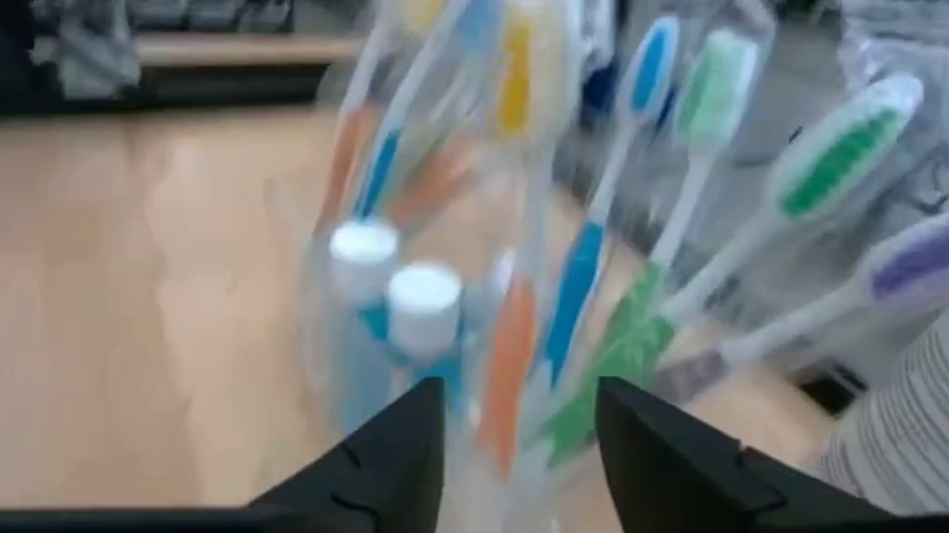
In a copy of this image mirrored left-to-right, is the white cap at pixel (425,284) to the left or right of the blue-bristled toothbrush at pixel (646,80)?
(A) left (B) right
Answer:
B
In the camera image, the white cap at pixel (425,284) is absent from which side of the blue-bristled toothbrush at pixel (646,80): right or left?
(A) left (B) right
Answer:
B
